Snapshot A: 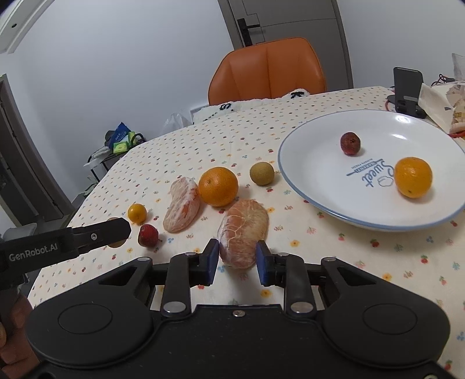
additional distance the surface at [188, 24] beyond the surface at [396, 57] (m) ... 0.485
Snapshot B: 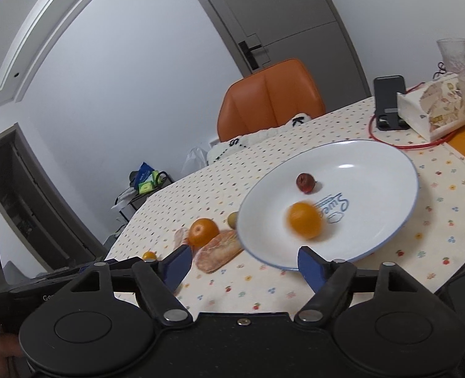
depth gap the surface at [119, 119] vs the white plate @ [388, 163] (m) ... 1.652
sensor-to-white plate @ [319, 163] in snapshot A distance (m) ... 0.230
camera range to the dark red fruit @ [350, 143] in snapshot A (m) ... 0.220
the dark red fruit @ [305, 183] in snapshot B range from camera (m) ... 0.279
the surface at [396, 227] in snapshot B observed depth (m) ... 0.142
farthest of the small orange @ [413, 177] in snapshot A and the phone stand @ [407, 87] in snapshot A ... phone stand
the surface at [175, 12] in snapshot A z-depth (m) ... 1.180
